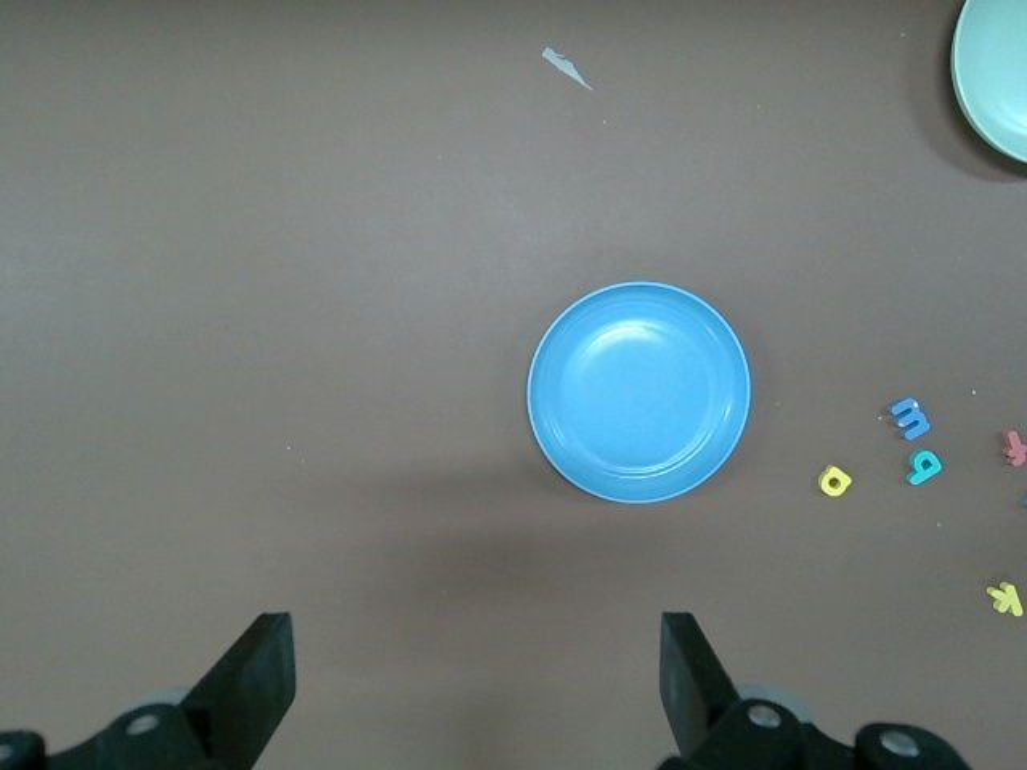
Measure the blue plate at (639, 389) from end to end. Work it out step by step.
Real size ≈ 19.6 cm
Opposite edges: (528, 392), (750, 392)
Apparent size = 750 - 528 = 222 px
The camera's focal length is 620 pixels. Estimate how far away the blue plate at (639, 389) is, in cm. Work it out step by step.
Depth = focal length * real size / apparent size = 620 * 19.6 / 222 = 54.7 cm
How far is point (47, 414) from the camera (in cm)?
58.5
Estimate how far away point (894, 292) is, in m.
0.562
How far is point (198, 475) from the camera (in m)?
0.589
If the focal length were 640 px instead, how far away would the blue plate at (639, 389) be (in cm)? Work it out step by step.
Depth = focal length * real size / apparent size = 640 * 19.6 / 222 = 56.5 cm
